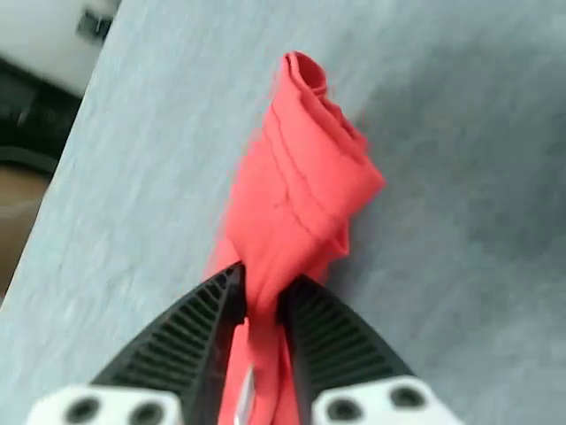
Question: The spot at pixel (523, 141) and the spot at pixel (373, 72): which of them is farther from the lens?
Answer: The spot at pixel (373, 72) is deeper.

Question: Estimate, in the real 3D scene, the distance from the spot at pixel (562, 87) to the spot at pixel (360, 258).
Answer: Estimated: 118 mm.

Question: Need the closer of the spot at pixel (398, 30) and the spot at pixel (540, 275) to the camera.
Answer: Closer: the spot at pixel (540, 275)

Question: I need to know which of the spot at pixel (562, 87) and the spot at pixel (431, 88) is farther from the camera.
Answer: My answer is the spot at pixel (431, 88).

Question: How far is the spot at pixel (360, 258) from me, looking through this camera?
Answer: 214 mm, roughly.

